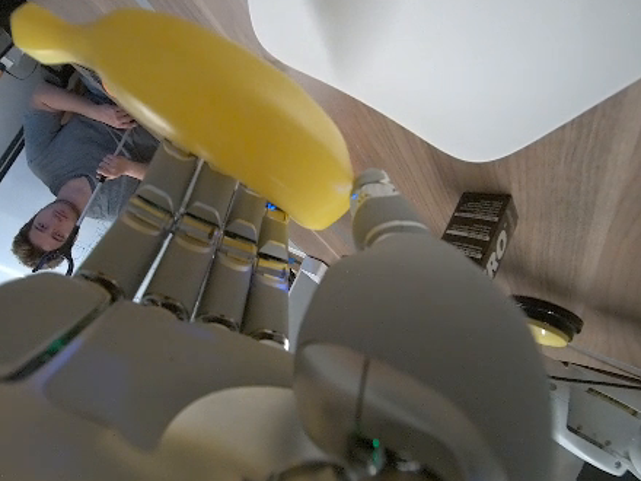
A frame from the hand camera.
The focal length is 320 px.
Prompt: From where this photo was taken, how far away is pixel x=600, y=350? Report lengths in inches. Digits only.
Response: 21.5

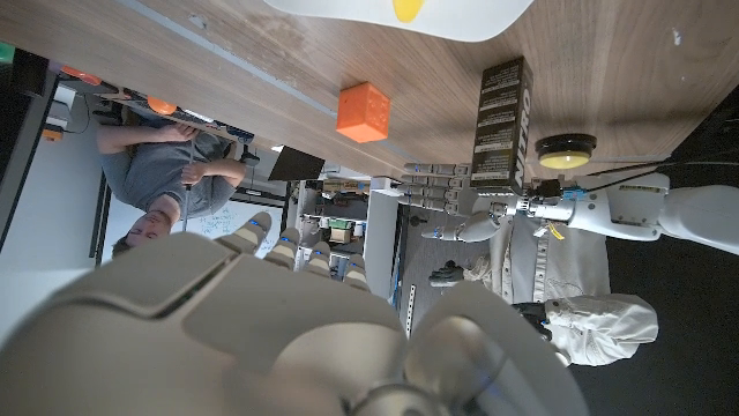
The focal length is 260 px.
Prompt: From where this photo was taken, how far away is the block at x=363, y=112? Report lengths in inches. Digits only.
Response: 13.3

